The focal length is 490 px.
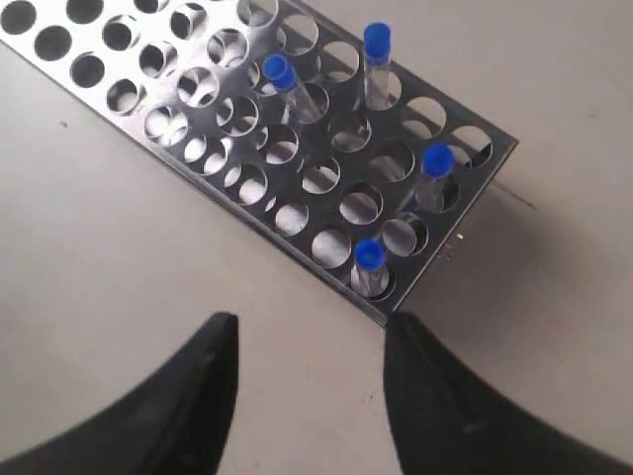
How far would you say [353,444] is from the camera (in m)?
0.301

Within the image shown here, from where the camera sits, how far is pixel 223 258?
32.5cm

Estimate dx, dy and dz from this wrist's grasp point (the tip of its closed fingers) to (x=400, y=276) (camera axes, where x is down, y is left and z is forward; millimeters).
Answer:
(-4, -41, 110)

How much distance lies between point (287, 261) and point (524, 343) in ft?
0.512

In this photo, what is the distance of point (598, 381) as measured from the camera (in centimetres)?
29.5

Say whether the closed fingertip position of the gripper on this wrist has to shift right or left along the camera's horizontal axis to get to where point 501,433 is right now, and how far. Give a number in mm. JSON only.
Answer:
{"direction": "right", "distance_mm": 27}

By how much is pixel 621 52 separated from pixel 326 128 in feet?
0.728

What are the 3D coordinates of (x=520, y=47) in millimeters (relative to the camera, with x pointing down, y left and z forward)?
(-115, -139, 333)

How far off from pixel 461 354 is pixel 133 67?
0.832 ft

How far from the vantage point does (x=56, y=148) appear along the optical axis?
0.345m

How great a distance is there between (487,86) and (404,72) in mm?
113

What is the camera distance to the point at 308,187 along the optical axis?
245mm

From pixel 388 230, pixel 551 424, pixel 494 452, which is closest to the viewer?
pixel 494 452

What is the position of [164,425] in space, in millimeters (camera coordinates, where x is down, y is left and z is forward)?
(30, 21, 70)

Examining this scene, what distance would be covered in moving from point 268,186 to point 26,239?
7.89 inches

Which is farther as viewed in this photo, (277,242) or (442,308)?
(442,308)

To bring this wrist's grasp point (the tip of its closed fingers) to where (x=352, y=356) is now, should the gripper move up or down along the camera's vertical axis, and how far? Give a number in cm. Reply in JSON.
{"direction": "down", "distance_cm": 5.6}

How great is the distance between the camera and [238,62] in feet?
0.845

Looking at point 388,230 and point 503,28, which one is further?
point 503,28

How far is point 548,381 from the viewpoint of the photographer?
29.8 cm

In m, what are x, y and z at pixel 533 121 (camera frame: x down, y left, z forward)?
(-0.063, -0.144, 0.324)

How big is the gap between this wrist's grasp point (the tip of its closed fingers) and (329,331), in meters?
0.197

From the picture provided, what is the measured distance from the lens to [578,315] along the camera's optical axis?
0.993 feet

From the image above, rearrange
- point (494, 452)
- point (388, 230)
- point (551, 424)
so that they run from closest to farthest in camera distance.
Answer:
point (494, 452)
point (388, 230)
point (551, 424)

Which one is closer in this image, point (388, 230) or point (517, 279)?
point (388, 230)

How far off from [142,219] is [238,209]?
0.121 meters

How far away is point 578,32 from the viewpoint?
33.1 cm
